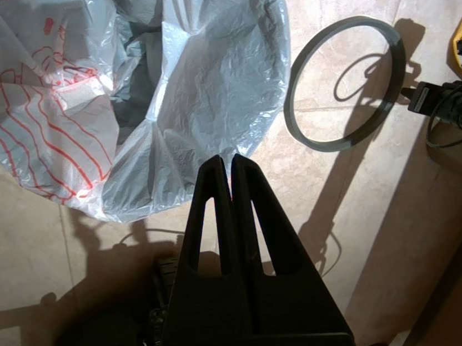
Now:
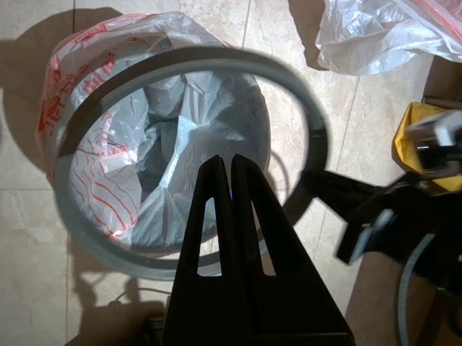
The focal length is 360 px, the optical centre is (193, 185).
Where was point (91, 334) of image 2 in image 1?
[98, 277]
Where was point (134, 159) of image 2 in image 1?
[109, 87]
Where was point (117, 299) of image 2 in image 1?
[122, 242]
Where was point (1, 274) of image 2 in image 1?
out of view
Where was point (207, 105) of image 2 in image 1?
[196, 1]
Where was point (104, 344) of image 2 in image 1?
[113, 285]
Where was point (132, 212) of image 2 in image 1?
[101, 162]
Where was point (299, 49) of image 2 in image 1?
out of view
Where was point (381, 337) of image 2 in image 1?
[410, 263]
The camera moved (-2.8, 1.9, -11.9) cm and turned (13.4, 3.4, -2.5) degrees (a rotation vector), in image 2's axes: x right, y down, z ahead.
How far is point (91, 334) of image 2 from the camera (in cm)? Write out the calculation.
Match in image 1: (98, 277)
Lens distortion: small
Without the rotation = (98, 277) rotated by (-13.4, -3.4, 2.5) degrees = (58, 372)
Shift in y = 372 - 334 = 38 px
Pixels from centre = 372 - 185 = 187 px
Depth = (focal length · move down - pixels from centre · move ahead) / shift = (360 · 1.9 - 187 · (-11.9)) / 38 = (684 - (-2225.3)) / 38 = 2909.3 / 38 = 76.6 cm
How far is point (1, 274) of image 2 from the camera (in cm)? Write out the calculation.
Match in image 1: out of view, so can't triangulate
Estimated depth ≈ 67.1 cm
